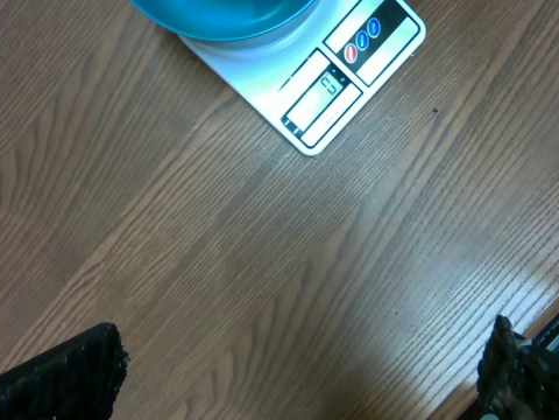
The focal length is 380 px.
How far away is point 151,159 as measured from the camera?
366 millimetres

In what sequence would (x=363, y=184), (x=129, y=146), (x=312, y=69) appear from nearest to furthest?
(x=312, y=69)
(x=363, y=184)
(x=129, y=146)

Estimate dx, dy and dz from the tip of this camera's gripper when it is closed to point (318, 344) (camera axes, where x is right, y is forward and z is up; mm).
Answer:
(31, 264, -95)

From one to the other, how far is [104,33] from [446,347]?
437mm

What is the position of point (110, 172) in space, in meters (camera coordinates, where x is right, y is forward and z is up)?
(-0.160, 0.372, 0.036)

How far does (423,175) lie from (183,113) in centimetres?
23.0

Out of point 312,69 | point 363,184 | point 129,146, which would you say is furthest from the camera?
point 129,146

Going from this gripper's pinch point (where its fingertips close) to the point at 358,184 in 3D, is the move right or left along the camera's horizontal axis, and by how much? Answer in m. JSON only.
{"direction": "right", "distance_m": 0.066}

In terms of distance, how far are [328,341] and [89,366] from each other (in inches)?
11.86

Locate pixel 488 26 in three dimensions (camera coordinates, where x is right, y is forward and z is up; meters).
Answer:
(0.188, 0.324, 0.165)

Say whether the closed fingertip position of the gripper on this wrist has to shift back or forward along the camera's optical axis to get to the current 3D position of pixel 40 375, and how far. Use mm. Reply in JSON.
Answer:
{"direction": "back", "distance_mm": 24}

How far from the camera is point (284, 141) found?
35.1 cm

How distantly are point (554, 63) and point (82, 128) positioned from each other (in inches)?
17.35

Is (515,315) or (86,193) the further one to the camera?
(86,193)

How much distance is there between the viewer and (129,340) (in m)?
0.380

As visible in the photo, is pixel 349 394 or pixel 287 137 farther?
pixel 349 394

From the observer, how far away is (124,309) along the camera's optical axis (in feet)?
1.241

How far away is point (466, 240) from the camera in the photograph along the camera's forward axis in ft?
1.107

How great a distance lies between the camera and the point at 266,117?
0.331 m

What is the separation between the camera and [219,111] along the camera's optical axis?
35.6 centimetres

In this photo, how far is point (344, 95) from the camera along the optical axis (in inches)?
12.85

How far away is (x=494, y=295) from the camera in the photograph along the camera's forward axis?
1.107ft

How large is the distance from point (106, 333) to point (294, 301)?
279 millimetres

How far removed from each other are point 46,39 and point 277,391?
401 millimetres

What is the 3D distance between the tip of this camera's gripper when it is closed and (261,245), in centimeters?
26.5

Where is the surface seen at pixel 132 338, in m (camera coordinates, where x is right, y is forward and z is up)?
(-0.143, 0.379, -0.126)

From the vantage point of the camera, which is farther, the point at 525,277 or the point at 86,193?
the point at 86,193
